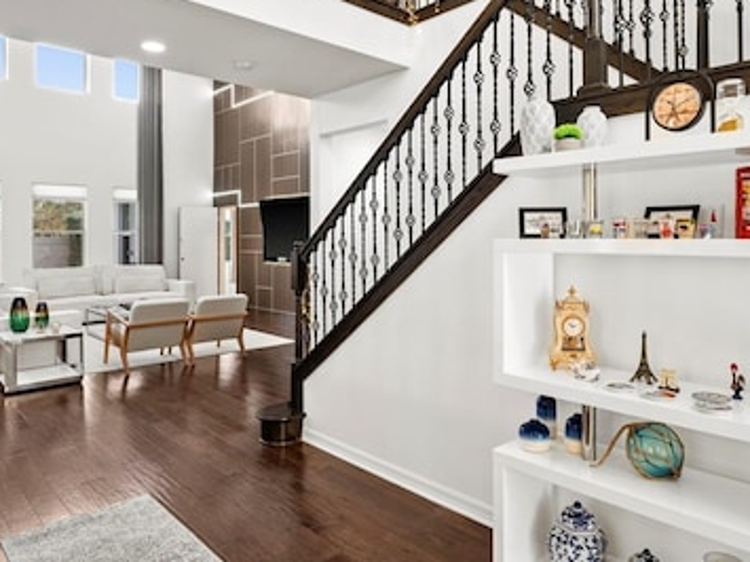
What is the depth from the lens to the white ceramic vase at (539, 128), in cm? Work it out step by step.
Opposite edges: (537, 94), (537, 154)
Real span parallel to the image plane ≈ 25.3 cm
Apparent span = 154 - 94 = 60 px
Focal length ≈ 560 px
Depth = focal length * real span / apparent span = 560 * 25.3 / 60 = 236.1 cm
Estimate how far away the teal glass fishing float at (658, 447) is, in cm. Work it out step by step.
Opposite edges: (625, 451), (685, 451)
Real span parallel to the image plane ≈ 22.0 cm
Apparent span = 685 - 625 = 60 px
Depth = focal length * real span / apparent span = 560 * 22.0 / 60 = 205.3 cm
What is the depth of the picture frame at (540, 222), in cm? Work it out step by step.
Opposite edges: (518, 223), (567, 222)
Real span parallel to the image plane ≈ 21.4 cm
Apparent span = sqrt((567 - 518)^2 + (223 - 222)^2) = 49 px
Depth = focal length * real span / apparent span = 560 * 21.4 / 49 = 244.6 cm
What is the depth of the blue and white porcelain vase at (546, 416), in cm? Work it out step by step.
Opposite edges: (552, 396), (552, 437)
Real span parallel to the image plane ≈ 17.9 cm
Apparent span = 437 - 396 = 41 px
Depth = focal length * real span / apparent span = 560 * 17.9 / 41 = 244.5 cm
